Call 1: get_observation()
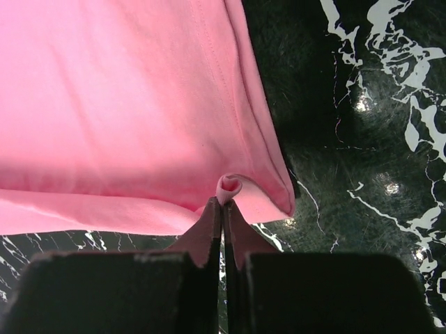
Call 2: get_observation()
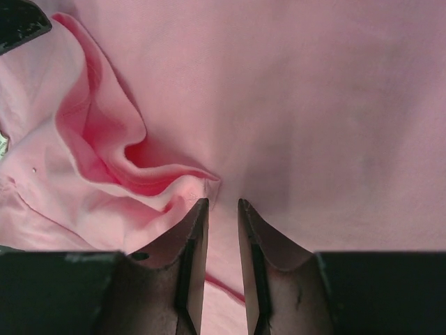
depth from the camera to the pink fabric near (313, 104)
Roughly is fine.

0.12 metres

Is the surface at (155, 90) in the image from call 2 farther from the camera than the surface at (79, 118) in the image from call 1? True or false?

false

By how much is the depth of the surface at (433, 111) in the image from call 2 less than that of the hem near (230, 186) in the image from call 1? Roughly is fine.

0.05 metres

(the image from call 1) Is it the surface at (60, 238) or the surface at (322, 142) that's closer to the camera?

the surface at (322, 142)

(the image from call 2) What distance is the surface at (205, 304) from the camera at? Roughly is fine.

0.19 metres

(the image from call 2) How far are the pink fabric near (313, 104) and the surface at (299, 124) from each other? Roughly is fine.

0.01 metres

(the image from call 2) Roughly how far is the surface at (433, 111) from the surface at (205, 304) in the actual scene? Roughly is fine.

0.17 metres

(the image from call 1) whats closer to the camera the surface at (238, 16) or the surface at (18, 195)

the surface at (238, 16)

